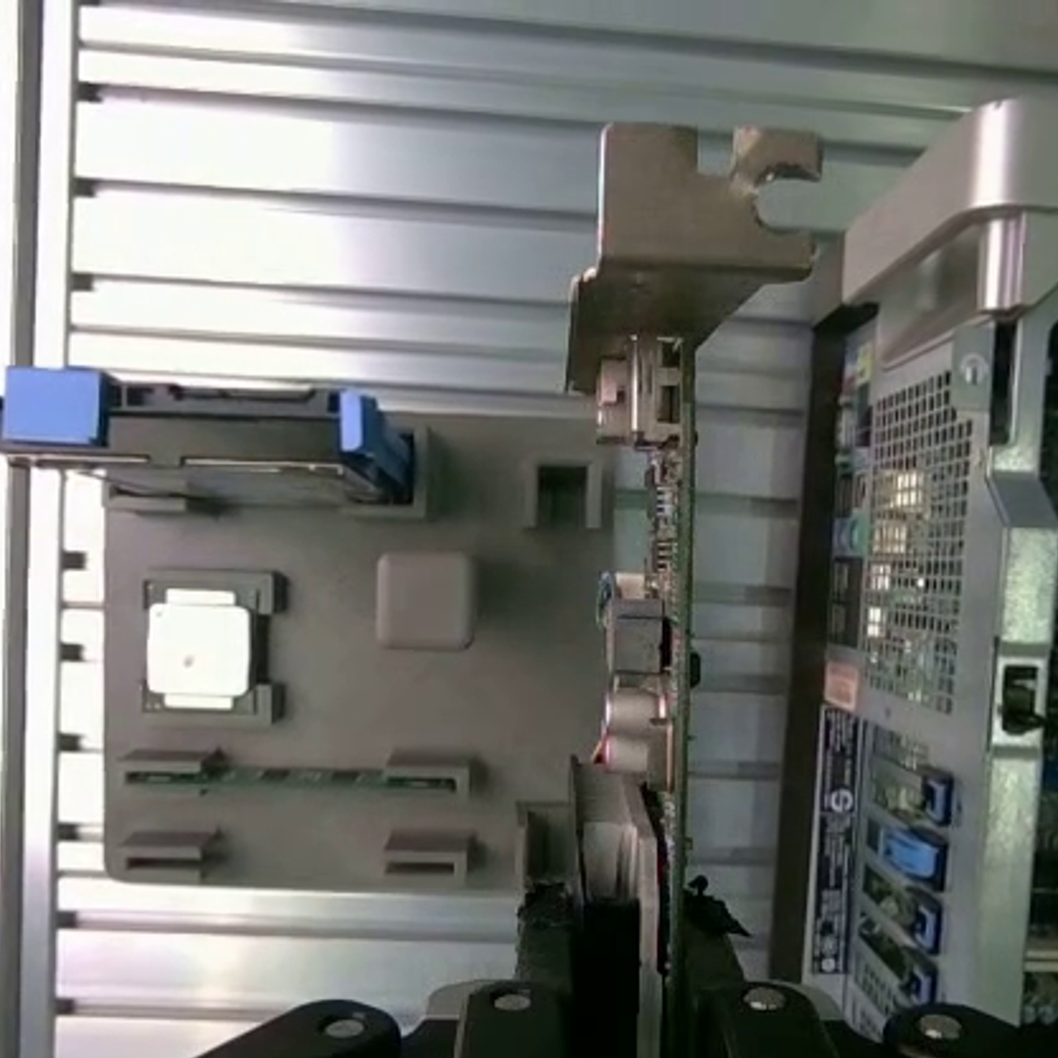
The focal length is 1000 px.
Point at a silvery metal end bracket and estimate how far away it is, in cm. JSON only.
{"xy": [686, 242], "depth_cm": 11.1}
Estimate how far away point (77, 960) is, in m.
0.444
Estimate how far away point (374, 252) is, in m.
0.433
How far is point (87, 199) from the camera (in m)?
0.426
